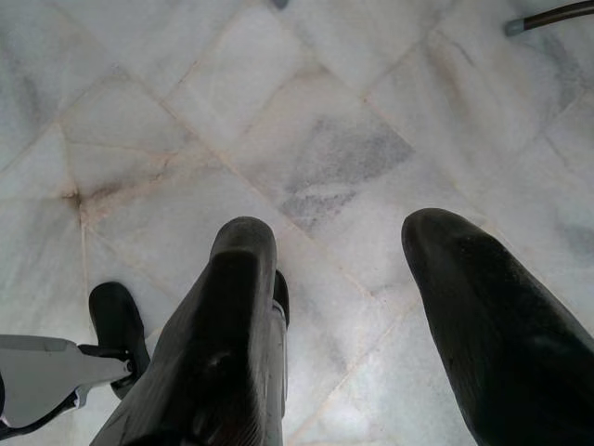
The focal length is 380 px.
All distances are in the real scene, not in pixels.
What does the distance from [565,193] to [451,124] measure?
250 mm

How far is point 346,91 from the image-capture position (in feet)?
2.201

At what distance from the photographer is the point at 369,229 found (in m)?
0.653

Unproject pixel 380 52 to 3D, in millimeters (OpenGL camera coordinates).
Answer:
(151, 304, -681)

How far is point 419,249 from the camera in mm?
91

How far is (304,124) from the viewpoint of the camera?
66.2cm

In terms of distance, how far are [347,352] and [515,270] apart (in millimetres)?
610

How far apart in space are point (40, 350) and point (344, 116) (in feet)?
1.795

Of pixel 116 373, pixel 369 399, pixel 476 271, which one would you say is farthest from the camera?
pixel 369 399

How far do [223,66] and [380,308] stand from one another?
504 mm

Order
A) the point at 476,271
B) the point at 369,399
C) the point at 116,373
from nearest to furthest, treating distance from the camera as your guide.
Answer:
the point at 476,271 → the point at 116,373 → the point at 369,399

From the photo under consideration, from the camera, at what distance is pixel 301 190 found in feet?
2.139

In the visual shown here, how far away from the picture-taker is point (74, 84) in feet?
2.128

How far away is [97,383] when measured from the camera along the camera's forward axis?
0.432 m

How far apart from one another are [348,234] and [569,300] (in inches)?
16.43

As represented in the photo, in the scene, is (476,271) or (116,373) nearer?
(476,271)

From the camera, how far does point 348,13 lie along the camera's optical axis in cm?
68.4

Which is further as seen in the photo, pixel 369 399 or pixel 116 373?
pixel 369 399

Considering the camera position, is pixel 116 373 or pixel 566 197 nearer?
pixel 116 373

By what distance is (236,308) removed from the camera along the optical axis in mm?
64

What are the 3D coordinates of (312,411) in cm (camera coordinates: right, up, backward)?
(2.4, -32.0, -62.5)

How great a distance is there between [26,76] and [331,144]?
54.2 cm

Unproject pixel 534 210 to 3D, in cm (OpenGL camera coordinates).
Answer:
(43.1, 1.7, -68.3)
